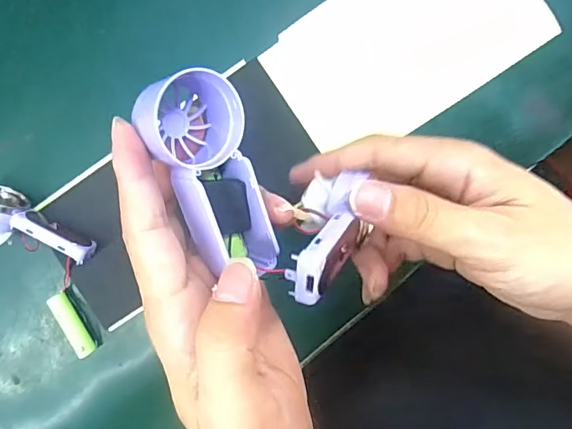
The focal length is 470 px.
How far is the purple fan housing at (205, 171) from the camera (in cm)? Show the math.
Edge pixels: (169, 75), (270, 271)
Physical span: about 9.7 cm
Span in pixels = sqrt((270 - 169)^2 + (271 - 75)^2) = 220 px
Depth = focal length * physical span / span in pixels = 470 * 9.7 / 220 = 20.7 cm
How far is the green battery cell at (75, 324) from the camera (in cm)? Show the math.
Edge pixels: (55, 294), (90, 354)
Physical span: about 5.2 cm
Span in pixels = sqrt((90 - 55)^2 + (354 - 294)^2) = 69 px
Depth = focal length * physical span / span in pixels = 470 * 5.2 / 69 = 35.4 cm
